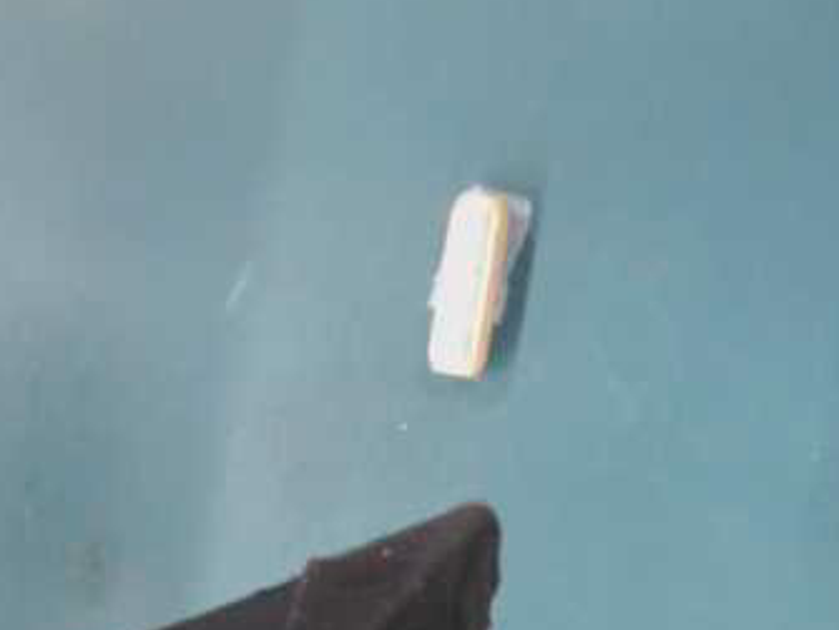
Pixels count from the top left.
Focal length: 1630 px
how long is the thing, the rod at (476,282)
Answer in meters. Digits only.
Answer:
0.025
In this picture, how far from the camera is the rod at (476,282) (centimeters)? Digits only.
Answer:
20.9
